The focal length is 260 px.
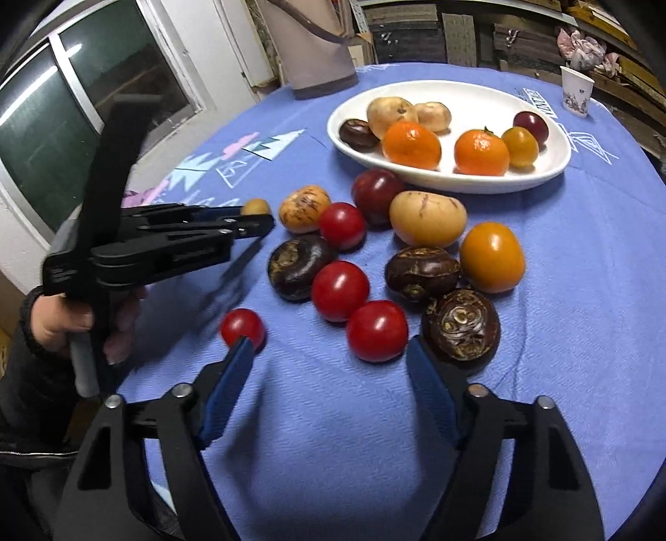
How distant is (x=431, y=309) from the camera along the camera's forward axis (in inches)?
4.62

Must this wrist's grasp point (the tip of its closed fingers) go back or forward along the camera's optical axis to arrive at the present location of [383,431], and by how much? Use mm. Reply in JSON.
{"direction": "back", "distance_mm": 25}

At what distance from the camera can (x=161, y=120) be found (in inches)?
39.58

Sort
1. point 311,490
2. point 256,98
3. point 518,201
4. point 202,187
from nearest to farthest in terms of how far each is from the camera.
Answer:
point 311,490, point 518,201, point 202,187, point 256,98

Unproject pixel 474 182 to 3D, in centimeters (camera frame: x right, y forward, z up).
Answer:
(9.3, 13.8, 5.9)

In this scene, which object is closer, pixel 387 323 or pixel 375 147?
pixel 387 323

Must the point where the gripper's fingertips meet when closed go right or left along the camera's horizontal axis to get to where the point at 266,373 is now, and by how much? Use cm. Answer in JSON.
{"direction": "left", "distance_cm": 3.8}

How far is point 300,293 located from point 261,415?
7.6cm

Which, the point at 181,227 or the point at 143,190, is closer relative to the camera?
the point at 181,227

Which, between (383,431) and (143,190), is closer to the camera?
(383,431)

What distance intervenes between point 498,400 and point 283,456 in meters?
0.10

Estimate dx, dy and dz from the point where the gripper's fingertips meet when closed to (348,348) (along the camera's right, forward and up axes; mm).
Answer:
(9, 6, -4)

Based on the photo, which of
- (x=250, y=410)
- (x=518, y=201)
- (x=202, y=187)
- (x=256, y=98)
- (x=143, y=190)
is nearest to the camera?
(x=250, y=410)

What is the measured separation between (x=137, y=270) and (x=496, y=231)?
0.598 feet

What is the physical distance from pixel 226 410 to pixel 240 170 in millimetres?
317

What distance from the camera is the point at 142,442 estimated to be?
2.13 inches

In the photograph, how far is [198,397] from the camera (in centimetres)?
6.9

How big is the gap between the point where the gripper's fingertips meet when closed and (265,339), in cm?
4.7

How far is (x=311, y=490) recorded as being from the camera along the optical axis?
3.61 inches

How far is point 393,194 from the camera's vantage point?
0.16m

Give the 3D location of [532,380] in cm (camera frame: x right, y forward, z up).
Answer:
(10.4, 9.1, -5.4)

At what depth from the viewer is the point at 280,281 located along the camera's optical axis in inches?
6.10

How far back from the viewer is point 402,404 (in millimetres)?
109

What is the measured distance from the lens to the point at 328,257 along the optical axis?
0.499 ft

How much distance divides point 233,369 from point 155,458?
0.13m

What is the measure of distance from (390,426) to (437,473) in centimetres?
3.5

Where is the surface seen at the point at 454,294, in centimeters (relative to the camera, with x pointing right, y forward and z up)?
(6.1, 11.5, -1.0)
